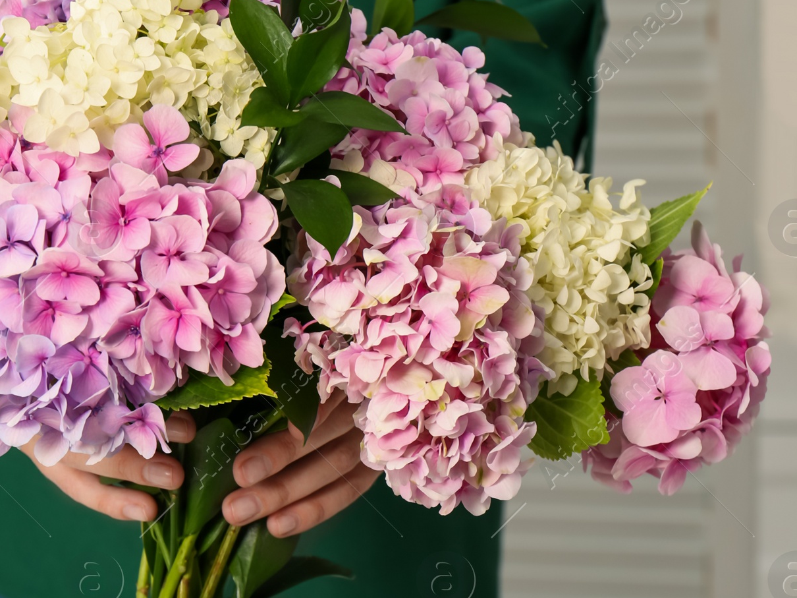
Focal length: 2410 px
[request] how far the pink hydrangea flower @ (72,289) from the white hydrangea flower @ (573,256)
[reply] 22 centimetres
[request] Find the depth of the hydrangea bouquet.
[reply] 99 centimetres
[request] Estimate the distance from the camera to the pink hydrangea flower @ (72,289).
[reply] 96 centimetres
